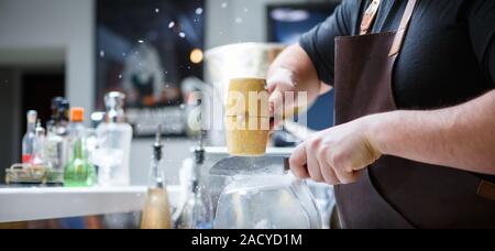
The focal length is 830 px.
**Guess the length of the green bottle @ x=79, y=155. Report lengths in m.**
0.19 m

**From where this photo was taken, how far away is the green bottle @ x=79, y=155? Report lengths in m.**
2.06 m

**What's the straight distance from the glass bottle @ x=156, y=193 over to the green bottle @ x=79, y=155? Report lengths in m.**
0.34 m

